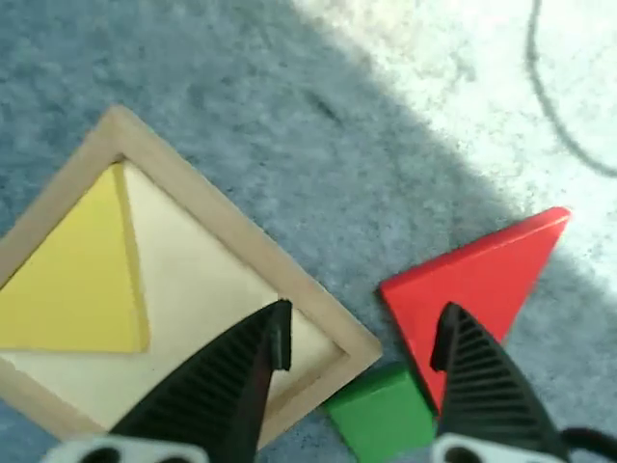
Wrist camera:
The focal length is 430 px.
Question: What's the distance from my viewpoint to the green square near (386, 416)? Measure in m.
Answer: 0.168 metres

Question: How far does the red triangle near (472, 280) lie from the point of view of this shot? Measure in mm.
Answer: 150 millimetres

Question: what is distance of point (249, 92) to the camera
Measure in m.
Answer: 0.138 metres

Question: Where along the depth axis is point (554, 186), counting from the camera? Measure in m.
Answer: 0.150 metres

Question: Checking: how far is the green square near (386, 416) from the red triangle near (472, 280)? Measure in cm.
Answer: 6.3 centimetres

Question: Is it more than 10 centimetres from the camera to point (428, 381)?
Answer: yes

